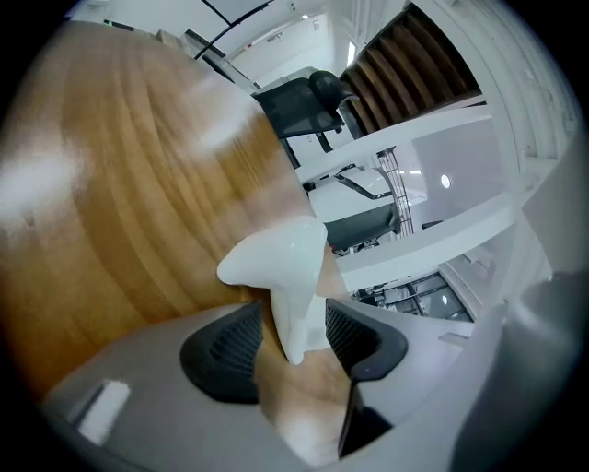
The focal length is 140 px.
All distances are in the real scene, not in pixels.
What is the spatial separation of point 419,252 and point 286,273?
3.639ft

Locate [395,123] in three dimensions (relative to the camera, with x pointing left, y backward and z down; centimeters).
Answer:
(-144.3, -140.3, -157.7)

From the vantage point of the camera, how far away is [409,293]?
4743 millimetres

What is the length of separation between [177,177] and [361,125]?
285.7 cm

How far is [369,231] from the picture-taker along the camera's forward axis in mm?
1257

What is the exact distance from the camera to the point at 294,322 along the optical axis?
111 mm

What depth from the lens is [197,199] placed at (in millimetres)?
103

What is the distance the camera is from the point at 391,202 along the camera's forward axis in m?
1.102

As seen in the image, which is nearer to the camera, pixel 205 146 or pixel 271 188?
pixel 205 146

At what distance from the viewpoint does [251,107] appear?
0.951 ft

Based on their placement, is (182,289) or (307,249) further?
(307,249)

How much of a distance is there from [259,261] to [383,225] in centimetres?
140.6

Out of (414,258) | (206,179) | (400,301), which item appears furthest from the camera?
(400,301)

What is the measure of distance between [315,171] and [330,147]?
0.703 m

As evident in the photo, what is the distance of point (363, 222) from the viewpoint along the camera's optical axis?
1.227 m

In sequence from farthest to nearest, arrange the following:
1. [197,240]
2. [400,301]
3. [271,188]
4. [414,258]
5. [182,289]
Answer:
1. [400,301]
2. [414,258]
3. [271,188]
4. [197,240]
5. [182,289]

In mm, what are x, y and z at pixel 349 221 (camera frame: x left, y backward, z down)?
(-518, -1251, -120)

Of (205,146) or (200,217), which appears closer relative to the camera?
(200,217)

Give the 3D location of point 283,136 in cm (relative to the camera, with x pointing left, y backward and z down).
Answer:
(4.6, -54.9, -43.9)

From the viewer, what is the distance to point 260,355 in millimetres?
100

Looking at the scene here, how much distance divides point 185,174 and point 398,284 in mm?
7627

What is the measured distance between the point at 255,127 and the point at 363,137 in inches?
35.85

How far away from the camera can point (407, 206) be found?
200.15 inches
